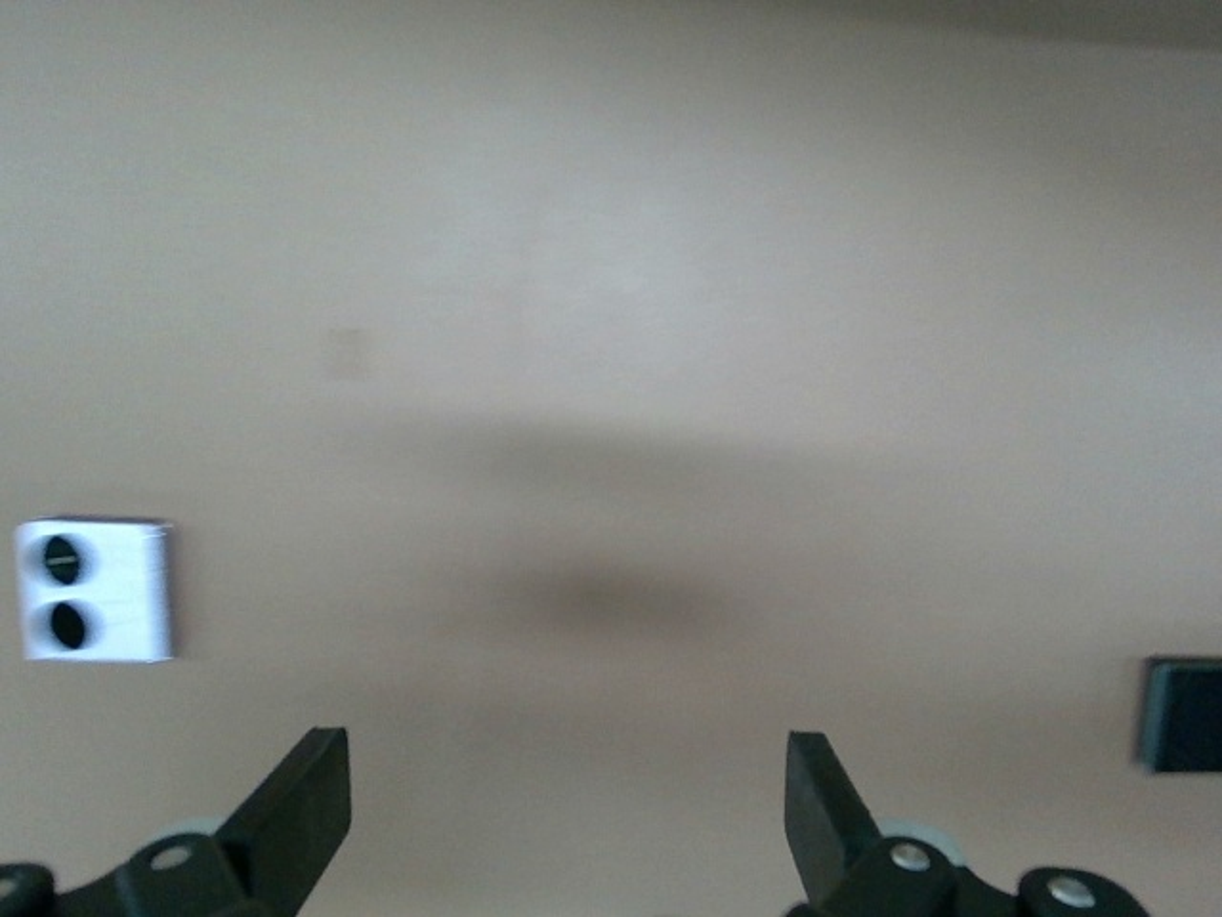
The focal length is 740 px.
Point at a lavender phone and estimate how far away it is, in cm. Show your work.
Position in the image: (96, 591)
Opposite edges: (20, 590), (168, 590)
Size in pixels = 168 - 20 = 148 px
Physical size ≈ 8.5 cm
Distance from the camera = focal length × physical size / size in pixels = 740 × 8.5 / 148 = 42.5 cm
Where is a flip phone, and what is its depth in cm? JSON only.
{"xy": [1184, 713], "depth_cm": 45.7}
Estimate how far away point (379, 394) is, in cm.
42.7
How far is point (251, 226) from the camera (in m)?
0.41
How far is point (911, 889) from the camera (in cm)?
9.7
